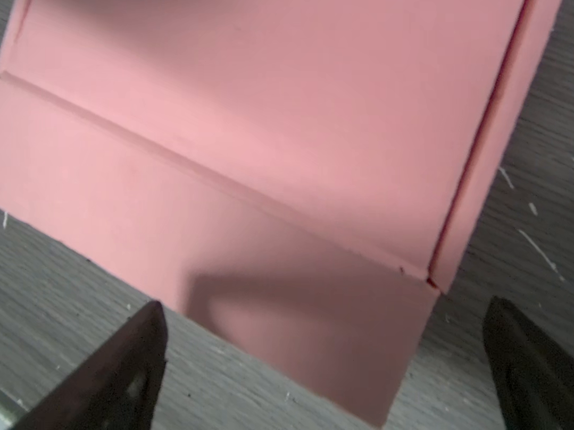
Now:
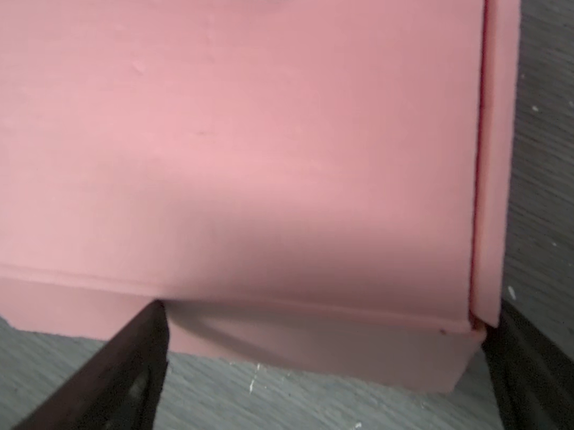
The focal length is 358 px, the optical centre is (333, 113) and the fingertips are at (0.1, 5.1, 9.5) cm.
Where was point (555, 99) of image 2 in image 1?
[570, 17]
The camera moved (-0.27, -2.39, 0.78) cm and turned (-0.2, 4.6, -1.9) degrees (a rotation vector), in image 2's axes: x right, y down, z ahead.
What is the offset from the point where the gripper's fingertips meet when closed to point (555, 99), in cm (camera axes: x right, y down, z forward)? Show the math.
In image 1: (570, 17)
Lens distortion: small, but non-square pixels can throw off triangulation
Estimated depth ≈ 12.0 cm
Right of the camera = (x - centre x) * depth / focal length = (555 - 333) * 12.0 / 358 = 7.4 cm
Down from the camera = (y - centre y) * depth / focal length = (99 - 113) * 12.0 / 358 = -0.5 cm
From the fingertips = (right, down, depth) - fingertips = (7.4, -0.5, 12.0) - (0.1, 5.1, 9.5) = (7.3, -5.6, 2.5) cm
Between the fingers? no
